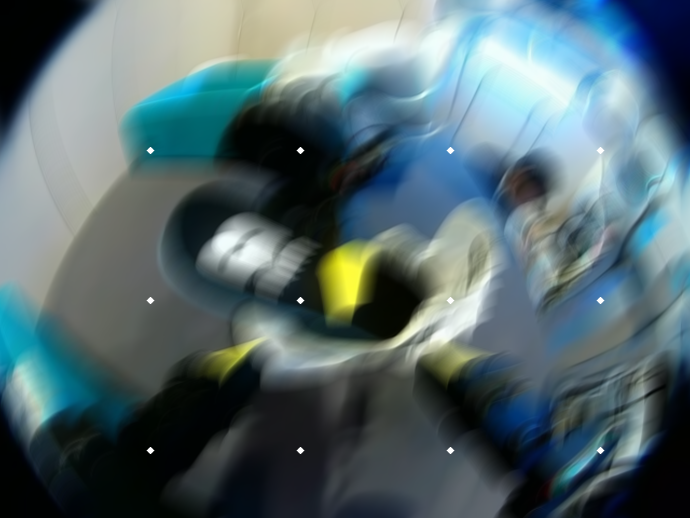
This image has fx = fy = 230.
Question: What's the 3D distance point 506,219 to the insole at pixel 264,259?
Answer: ~60.5 cm.

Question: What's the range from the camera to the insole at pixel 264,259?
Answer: ~11.3 cm.

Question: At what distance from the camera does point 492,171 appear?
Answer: ~90.4 cm.

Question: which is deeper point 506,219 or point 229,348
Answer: Point 506,219.

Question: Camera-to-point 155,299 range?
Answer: ~21.0 cm.

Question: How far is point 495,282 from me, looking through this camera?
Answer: ~34.3 cm.

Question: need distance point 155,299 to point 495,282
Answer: ~52.2 cm.

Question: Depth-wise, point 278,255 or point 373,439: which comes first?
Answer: Point 278,255.

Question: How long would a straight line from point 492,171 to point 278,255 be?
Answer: ~120.7 cm.

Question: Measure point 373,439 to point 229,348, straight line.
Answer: ~18.0 cm.

